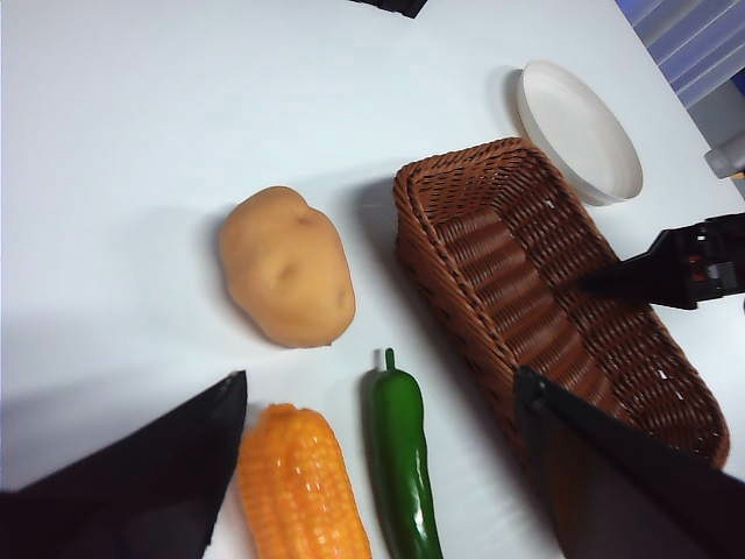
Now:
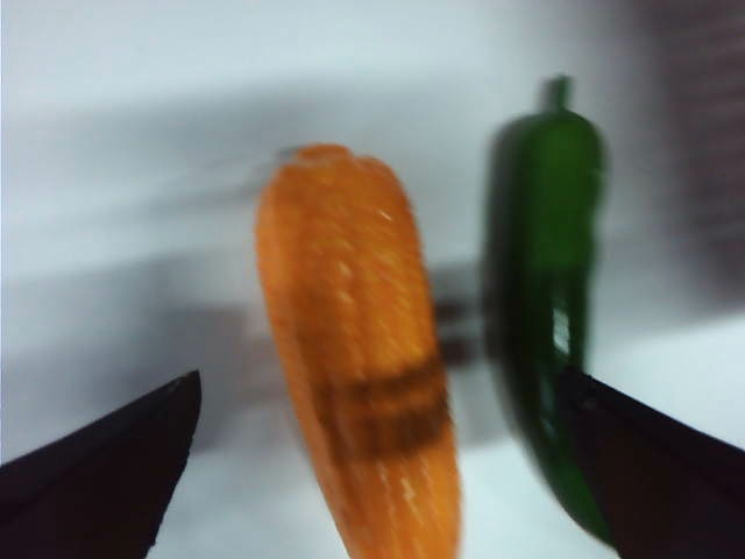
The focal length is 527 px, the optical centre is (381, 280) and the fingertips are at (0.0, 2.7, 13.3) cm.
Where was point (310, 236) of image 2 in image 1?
[292, 462]
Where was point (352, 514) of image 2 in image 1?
out of view
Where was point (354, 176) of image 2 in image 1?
[312, 423]
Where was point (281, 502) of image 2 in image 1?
out of view
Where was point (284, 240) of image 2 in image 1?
[277, 466]
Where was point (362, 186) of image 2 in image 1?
[315, 427]
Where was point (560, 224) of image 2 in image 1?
[408, 432]
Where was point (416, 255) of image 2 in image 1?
[343, 464]
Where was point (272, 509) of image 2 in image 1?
out of view
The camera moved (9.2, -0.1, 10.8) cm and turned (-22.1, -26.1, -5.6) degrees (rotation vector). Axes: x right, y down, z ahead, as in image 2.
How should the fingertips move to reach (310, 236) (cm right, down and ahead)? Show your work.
Match in image 1: (292, 462)
Lens distortion: small
Corrected for the turn = (292, 462) rotated by (22.1, 26.1, 5.6) degrees = (531, 253)
Shift in x = 531 - 310 = 221 px
Pixels from centre = 531 - 381 = 150 px
Depth = (focal length * move right - pixels from centre * move ahead) / shift = (527 * 9.2 - 150 * 10.8) / 221 = (4848.4 - 1620) / 221 = 3228.4 / 221 = 14.6 cm
Right of the camera = (x - centre x) * depth / focal length = (310 - 381) * 14.6 / 527 = -2.0 cm
Down from the camera = (y - centre y) * depth / focal length = (236 - 280) * 14.6 / 527 = -1.2 cm
Offset = (right, down, depth) - fingertips = (-2.0, -1.2, 14.6) - (0.0, 2.7, 13.3) = (-2.0, -3.9, 1.3) cm
Between the fingers? no
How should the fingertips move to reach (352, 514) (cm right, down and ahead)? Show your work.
Match in image 1: out of view, so can't triangulate
Estimated depth ≈ 14.4 cm
Right of the camera = (x - centre x) * depth / focal length = (352 - 381) * 14.4 / 527 = -0.8 cm
Down from the camera = (y - centre y) * depth / focal length = (514 - 280) * 14.4 / 527 = 6.4 cm
Offset = (right, down, depth) - fingertips = (-0.8, 6.4, 14.4) - (0.0, 2.7, 13.3) = (-0.8, 3.7, 1.1) cm
Between the fingers? no
